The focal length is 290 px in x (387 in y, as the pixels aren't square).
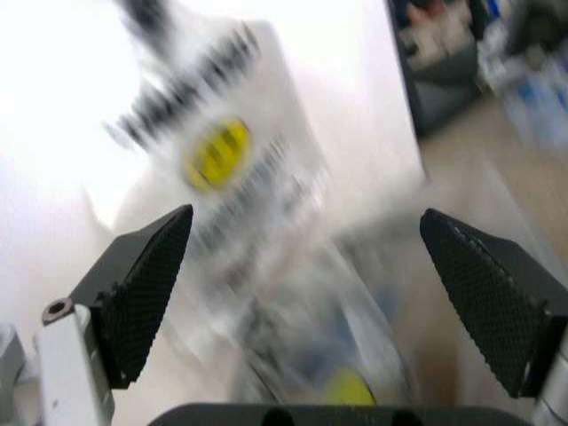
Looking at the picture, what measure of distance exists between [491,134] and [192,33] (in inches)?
29.88

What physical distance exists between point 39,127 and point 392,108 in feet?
2.224

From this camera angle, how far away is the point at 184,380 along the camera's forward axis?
459mm

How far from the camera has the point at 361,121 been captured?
0.644m

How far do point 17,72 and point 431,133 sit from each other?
3.124 feet

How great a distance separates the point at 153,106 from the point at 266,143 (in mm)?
188

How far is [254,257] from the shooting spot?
0.457 metres

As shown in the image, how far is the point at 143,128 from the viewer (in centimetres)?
36.7

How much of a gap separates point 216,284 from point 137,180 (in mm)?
148

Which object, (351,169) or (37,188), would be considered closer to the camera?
(37,188)

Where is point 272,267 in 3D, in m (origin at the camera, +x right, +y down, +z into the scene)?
(-0.016, 0.068, 0.497)

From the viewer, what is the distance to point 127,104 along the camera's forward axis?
358 mm

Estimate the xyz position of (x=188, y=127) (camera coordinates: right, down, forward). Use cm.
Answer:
(-13.7, -9.5, 42.0)

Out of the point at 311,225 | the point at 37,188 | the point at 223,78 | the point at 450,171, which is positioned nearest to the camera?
the point at 37,188

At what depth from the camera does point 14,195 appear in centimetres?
33.7

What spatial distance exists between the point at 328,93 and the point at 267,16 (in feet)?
0.545

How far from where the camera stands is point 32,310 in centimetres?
35.3

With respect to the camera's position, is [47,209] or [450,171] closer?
[47,209]

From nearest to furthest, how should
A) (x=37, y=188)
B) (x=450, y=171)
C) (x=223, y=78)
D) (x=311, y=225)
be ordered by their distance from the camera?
(x=37, y=188) < (x=223, y=78) < (x=311, y=225) < (x=450, y=171)

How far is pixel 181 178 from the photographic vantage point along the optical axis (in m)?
0.394

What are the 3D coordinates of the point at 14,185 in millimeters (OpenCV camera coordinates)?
(-316, -25, 337)

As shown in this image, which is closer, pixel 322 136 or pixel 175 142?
pixel 175 142

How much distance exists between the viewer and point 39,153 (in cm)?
34.7
